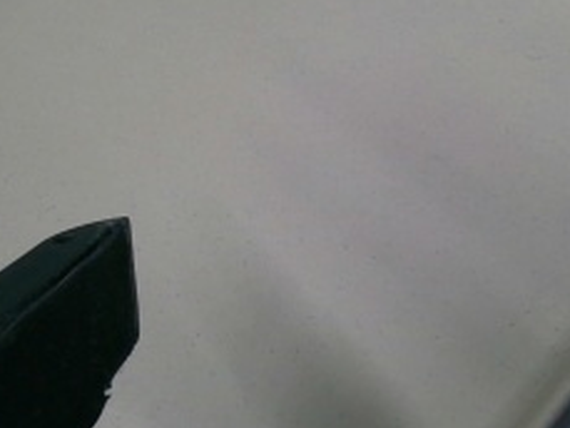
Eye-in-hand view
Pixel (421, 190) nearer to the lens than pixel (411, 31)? Yes.
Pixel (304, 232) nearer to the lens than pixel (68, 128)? Yes.
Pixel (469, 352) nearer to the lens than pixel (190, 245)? Yes.
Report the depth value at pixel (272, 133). 16.8cm.
